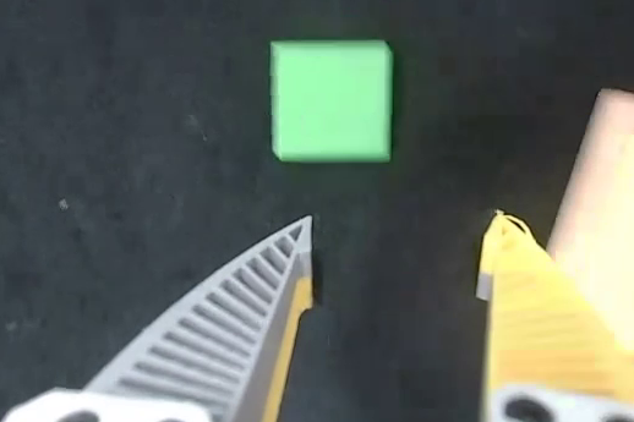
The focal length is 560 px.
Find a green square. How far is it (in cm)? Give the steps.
Position in the image: (332, 100)
Opposite edges: (271, 101), (392, 101)
Span in the image = 392 - 271 = 121 px
Physical span ~ 3.7 cm
Depth = focal length * physical span / span in the image = 560 * 3.7 / 121 = 17.1 cm
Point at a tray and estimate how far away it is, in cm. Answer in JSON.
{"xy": [586, 166], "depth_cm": 17.8}
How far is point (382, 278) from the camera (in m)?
0.19
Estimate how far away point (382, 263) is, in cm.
18.7
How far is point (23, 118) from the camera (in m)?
0.18
